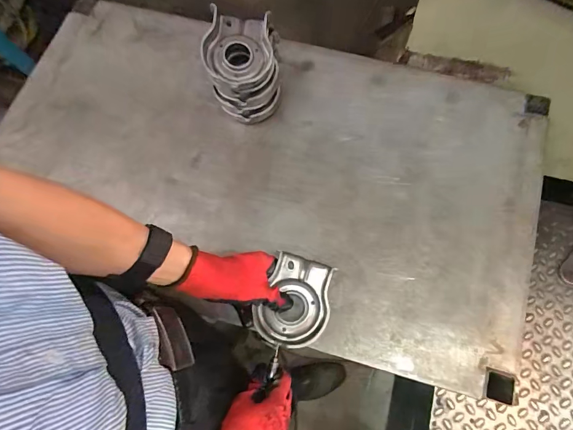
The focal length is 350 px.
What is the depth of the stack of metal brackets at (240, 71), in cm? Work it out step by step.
Endpoints: (236, 17), (245, 123)
Real size ≈ 17.8 cm
Size in pixels = √((245 − 236)² + (123 − 17)²) = 106 px
Depth = focal length × real size ÷ size in pixels = 350 × 17.8 ÷ 106 = 58.8 cm
